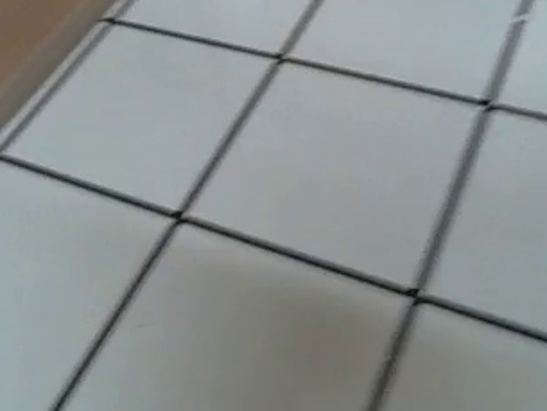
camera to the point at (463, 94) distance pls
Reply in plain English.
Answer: 31.2 centimetres.
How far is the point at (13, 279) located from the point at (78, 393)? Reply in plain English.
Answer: Estimated: 6.0 centimetres.
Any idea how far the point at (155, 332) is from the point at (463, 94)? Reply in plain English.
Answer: About 16.7 centimetres.
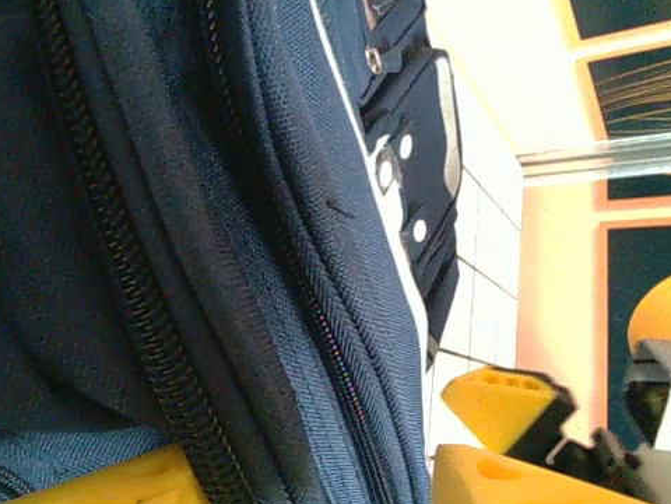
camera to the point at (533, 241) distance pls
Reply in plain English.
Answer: 86.1 centimetres.
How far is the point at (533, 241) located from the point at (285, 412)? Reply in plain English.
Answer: Estimated: 84.3 centimetres.
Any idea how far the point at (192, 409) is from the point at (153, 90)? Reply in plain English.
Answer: About 4.9 centimetres.
